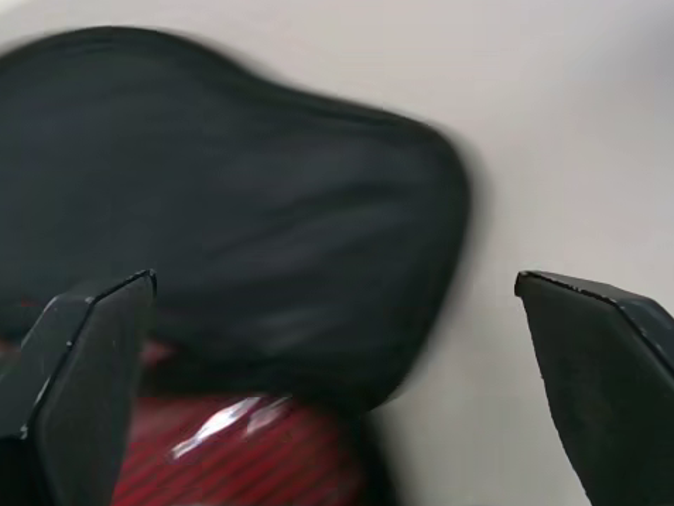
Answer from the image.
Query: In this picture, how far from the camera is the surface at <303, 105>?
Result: About 227 millimetres.
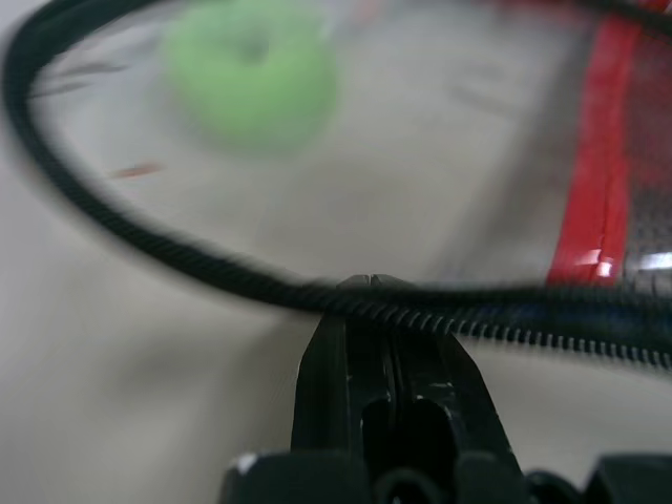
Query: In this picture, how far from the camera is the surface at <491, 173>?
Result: About 128 millimetres.
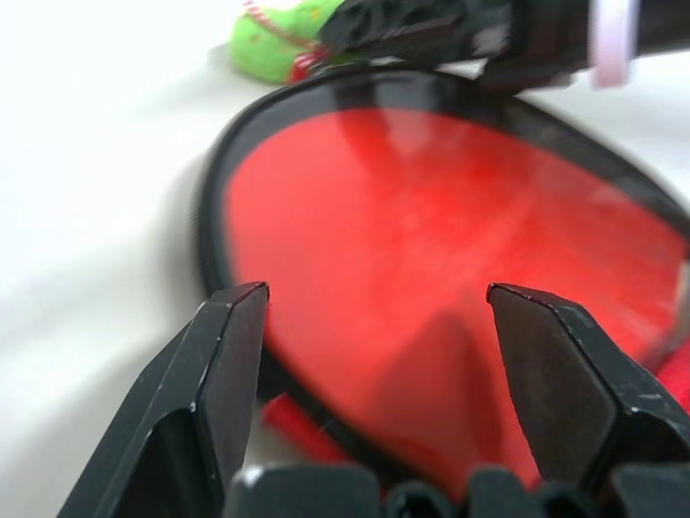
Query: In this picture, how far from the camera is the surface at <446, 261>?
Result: About 138 millimetres.
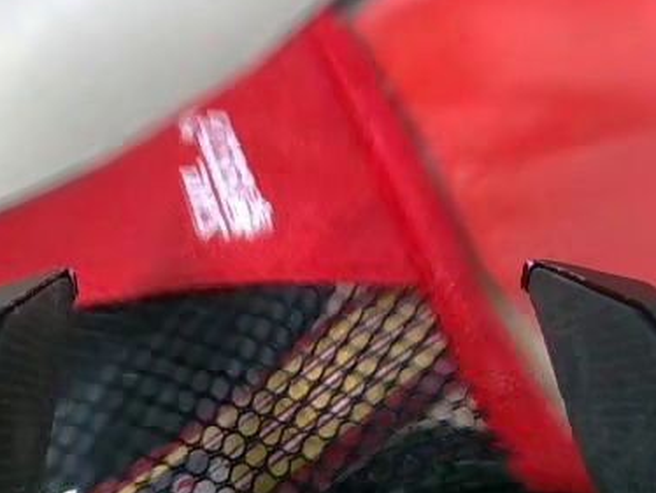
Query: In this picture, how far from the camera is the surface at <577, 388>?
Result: About 96 millimetres.
